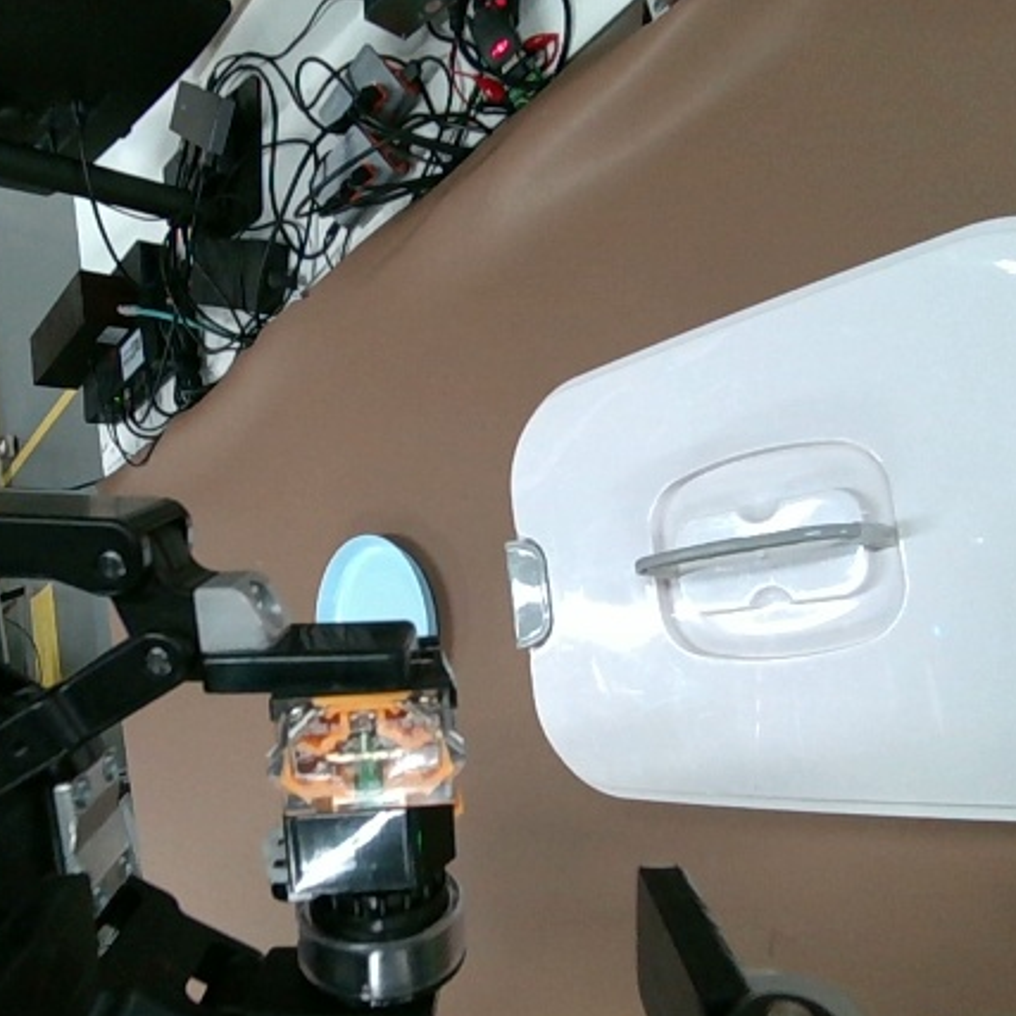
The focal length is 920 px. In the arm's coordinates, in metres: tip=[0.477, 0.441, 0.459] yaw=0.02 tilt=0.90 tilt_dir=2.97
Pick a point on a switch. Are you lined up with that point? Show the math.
Switch: at (367, 810)
Going straight down, the gripper lands at: (421, 871)
Error right in the picture ~ -0.007 m
Error up in the picture ~ 0.012 m
Picture right, in the arm's axes = (cos(yaw), sin(yaw)) = (cos(0.02), sin(0.02)) = (1.000, 0.020)
Picture up, in the arm's axes = (-sin(yaw), cos(yaw)) = (-0.020, 1.000)
Move = error right * picture right + error up * picture up = -0.007 * (1.000, 0.020) + 0.012 * (-0.020, 1.000) = (-0.007, 0.012) m
Target = tip + move = (0.477, 0.441) + (-0.007, 0.012) = (0.470, 0.453) m
Distance to move = sqrt((-0.007)**2 + 0.012**2) = 0.014 m
Lined up (within 0.02 m)? 0.014 < 0.02, so yes
